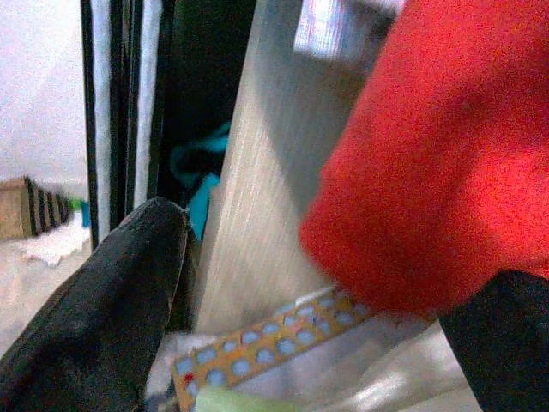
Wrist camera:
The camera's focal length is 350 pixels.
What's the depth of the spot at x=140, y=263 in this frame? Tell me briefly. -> It's about 6.6 cm away.
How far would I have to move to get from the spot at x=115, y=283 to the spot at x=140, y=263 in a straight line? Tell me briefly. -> Around 0.7 cm.
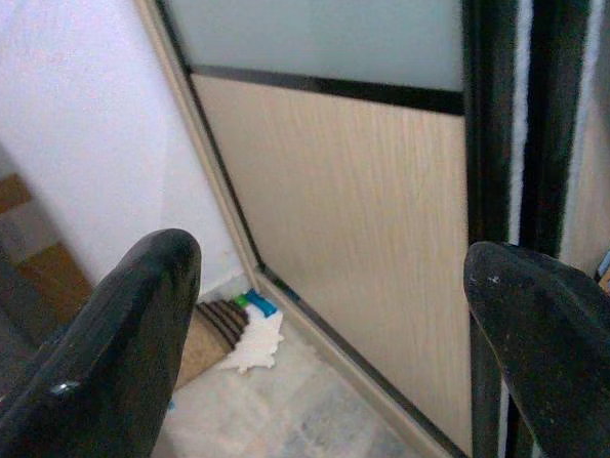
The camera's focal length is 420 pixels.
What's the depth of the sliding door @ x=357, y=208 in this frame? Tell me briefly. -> It's about 55.1 cm away.
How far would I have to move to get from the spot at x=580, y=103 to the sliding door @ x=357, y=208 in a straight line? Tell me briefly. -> Around 29.6 cm.
